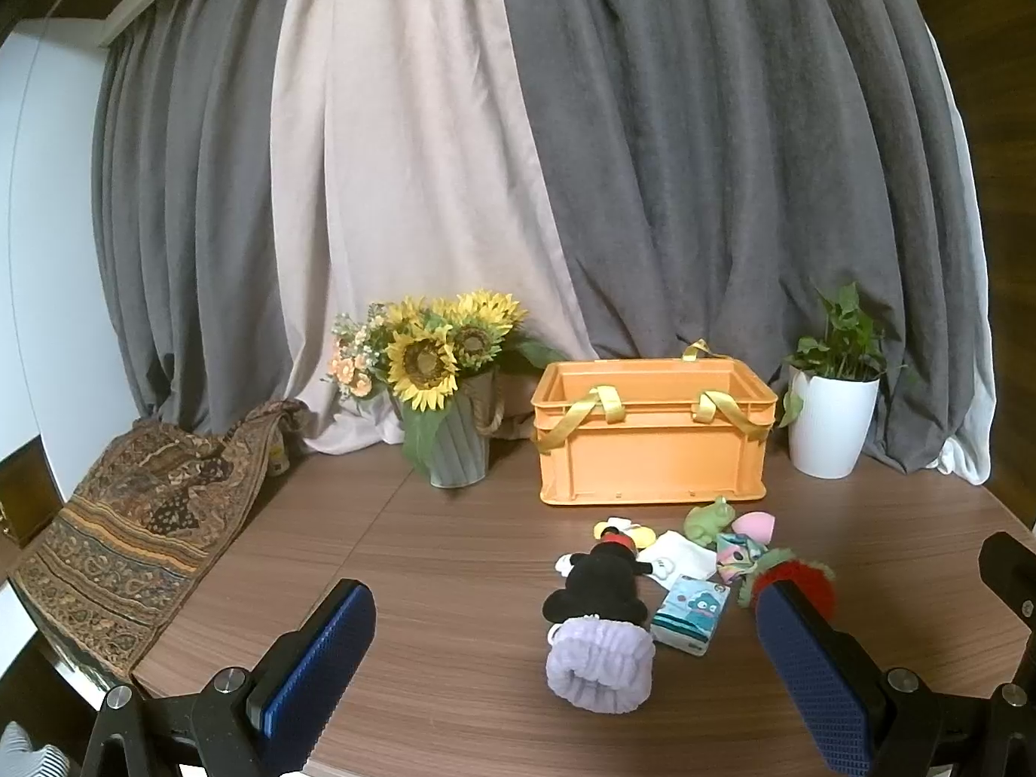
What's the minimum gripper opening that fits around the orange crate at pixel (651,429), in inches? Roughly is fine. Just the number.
11
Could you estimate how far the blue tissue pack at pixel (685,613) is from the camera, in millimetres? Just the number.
375
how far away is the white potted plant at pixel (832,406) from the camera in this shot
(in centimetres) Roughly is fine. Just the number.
55
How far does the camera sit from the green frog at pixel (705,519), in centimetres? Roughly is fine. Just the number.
50
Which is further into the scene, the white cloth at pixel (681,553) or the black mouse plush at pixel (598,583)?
white cloth
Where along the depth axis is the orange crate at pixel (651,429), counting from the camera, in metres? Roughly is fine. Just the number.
0.54
